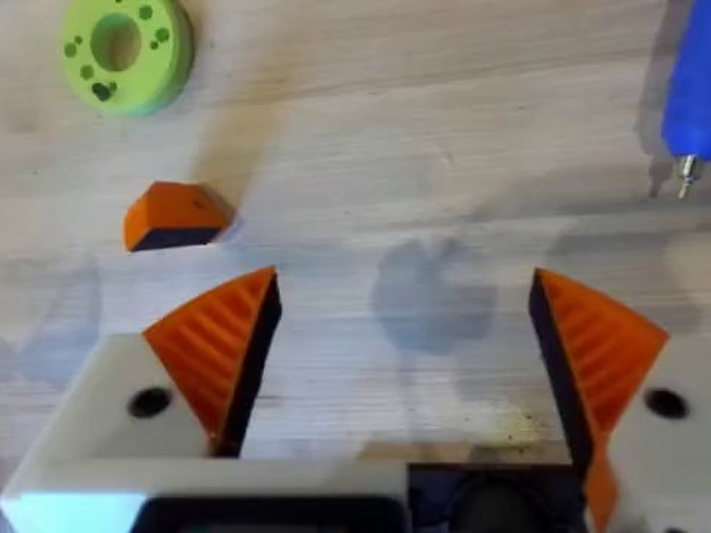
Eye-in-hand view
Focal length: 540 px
Work out how far pixel (14, 94) is from the camera's viewpoint. Answer in centimetres.
I'd estimate 41.1 centimetres.
For the log: distance between pixel (485, 168) and pixel (667, 108) in centimetres?
Somewhere around 10.4 centimetres.
which one closer to camera, pixel (485, 168) or pixel (667, 108)?
Pixel (667, 108) is the nearer one.
Guess how far pixel (347, 255) is from the lens. Answer in centimetres.
Somewhere near 35.7 centimetres.
What's the distance to pixel (631, 70) from the camera position in centimetres?
Maybe 30.4 centimetres.
Depth of pixel (499, 247) from the viewer in centimetres?
Around 33.2 centimetres.
Measure the straight-line distance from pixel (631, 70) to pixel (14, 94). Answer in centimetres.
roughly 42.2 centimetres
Judging from the image, how far is pixel (499, 247) from pixel (464, 287) in centimetres?
Straight line: 3.4 centimetres.
